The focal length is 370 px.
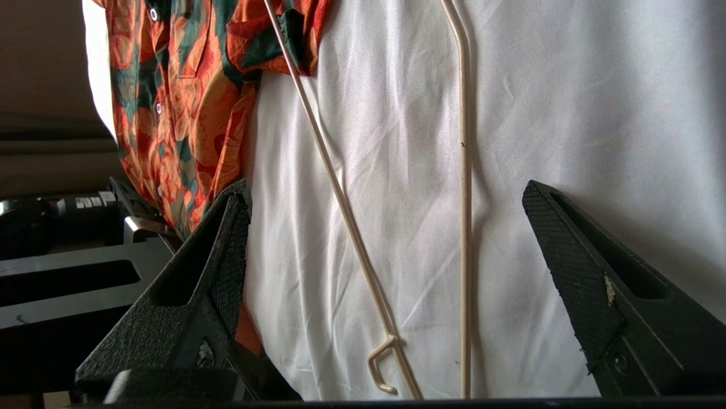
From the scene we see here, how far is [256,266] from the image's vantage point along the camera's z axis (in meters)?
0.302

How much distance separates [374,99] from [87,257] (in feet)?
1.672

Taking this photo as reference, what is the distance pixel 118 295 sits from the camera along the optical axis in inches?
17.24

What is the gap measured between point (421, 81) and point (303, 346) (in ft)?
0.645

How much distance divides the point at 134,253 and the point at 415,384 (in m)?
0.501

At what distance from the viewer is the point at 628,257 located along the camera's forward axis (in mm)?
81

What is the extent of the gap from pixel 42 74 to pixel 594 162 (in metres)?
1.725

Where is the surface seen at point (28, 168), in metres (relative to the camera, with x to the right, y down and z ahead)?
(-1.196, -0.133, 1.290)

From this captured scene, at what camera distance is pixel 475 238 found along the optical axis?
14.7 cm

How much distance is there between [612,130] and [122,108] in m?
0.681

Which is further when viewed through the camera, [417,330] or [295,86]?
[295,86]

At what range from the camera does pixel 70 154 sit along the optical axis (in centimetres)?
135.9

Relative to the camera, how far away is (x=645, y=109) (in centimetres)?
10.3

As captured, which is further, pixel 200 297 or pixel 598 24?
pixel 598 24

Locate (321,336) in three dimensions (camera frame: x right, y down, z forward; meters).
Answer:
(-0.028, 0.086, 0.240)

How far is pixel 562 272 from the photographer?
0.097m

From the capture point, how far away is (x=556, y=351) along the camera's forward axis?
0.422ft

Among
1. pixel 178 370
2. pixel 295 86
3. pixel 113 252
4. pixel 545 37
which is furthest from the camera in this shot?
pixel 113 252

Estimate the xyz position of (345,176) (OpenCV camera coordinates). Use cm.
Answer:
(-1.1, -1.6, 20.4)

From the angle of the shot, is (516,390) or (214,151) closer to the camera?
(516,390)

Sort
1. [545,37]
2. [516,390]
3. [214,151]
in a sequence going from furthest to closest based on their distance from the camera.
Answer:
[214,151]
[516,390]
[545,37]

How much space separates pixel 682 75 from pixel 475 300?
0.099 metres

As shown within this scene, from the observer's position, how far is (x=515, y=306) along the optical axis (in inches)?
5.41
